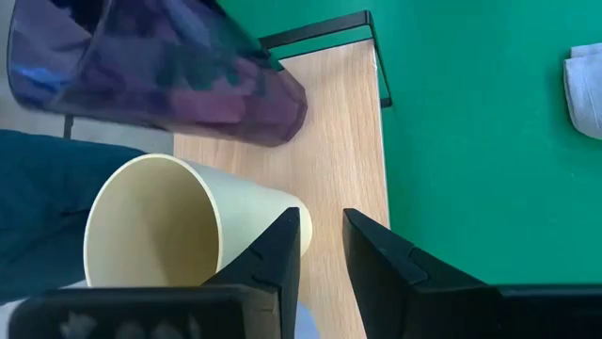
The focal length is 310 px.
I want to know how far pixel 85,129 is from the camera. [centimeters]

About 173.0 cm.

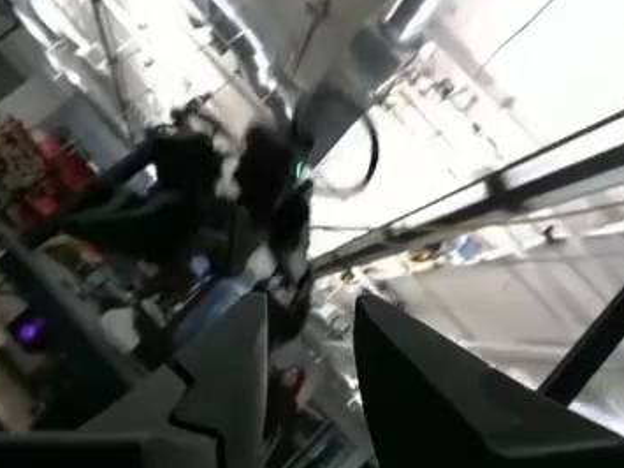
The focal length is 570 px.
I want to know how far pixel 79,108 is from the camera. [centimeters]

About 437.7 cm.

